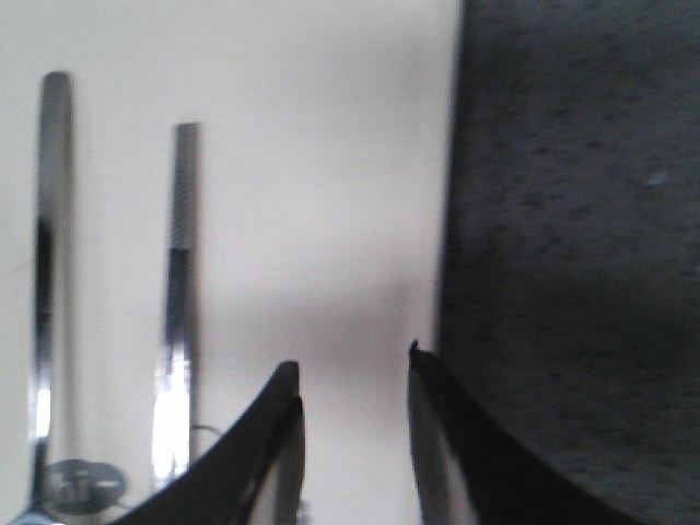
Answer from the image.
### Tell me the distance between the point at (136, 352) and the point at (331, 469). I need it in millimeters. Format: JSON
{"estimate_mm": 75}

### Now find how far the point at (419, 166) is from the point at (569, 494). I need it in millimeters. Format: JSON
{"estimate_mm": 116}

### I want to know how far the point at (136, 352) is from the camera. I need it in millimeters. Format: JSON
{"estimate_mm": 180}

